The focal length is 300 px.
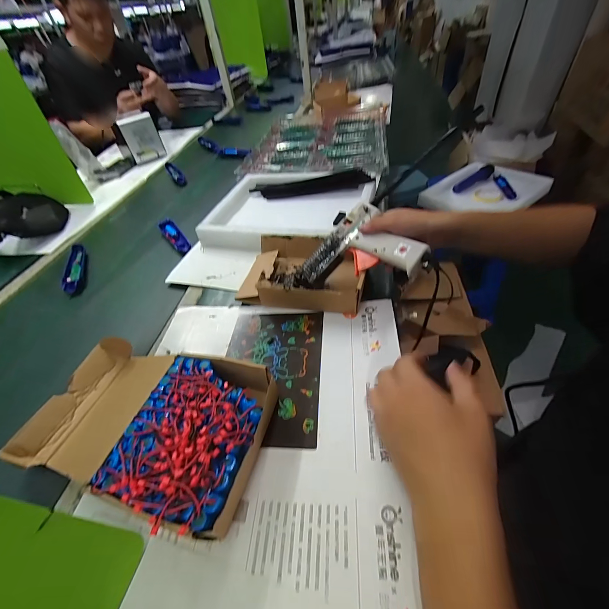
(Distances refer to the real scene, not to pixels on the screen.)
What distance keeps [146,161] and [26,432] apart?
3.239 ft

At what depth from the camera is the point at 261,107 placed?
1.402 metres

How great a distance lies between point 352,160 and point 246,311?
21.99 inches

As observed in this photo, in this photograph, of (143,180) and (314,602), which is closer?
(314,602)

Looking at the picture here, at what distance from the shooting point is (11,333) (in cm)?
53.8

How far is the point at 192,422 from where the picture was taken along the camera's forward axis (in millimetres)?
313

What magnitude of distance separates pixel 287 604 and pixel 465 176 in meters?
1.165

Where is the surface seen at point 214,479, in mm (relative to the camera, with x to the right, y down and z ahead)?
(-83, 162, 275)

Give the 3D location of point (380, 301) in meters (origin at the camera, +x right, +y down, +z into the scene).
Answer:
(0.121, -0.005, 0.476)

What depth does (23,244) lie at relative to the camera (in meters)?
0.720

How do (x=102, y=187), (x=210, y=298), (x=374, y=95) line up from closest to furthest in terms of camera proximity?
(x=210, y=298)
(x=102, y=187)
(x=374, y=95)

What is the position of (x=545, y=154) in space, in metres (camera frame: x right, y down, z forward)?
(1.104, -0.688, 1.364)

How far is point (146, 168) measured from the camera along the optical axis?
1017 millimetres

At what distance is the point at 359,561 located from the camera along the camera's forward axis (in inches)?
10.40

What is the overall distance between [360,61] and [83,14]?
3.875 ft

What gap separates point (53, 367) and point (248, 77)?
1750 mm

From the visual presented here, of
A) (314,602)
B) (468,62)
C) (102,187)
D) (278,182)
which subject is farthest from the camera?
(468,62)

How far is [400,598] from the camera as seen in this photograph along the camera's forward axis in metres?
0.243

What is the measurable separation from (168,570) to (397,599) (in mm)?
204

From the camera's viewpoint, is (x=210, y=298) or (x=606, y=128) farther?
(x=606, y=128)

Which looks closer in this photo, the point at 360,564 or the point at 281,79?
the point at 360,564

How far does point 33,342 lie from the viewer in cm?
52.9

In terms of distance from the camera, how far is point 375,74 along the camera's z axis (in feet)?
4.657
